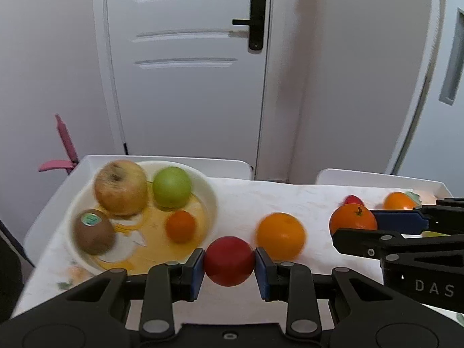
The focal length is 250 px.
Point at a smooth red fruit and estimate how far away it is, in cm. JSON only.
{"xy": [229, 261], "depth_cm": 13.4}
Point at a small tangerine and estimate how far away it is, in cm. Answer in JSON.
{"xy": [180, 226], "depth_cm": 26.9}
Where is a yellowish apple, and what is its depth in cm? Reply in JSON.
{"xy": [121, 187], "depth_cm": 27.3}
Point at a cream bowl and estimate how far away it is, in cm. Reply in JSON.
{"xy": [212, 199], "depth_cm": 31.6}
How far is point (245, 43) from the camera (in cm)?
94.9
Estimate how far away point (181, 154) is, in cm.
136.5
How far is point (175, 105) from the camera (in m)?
1.170
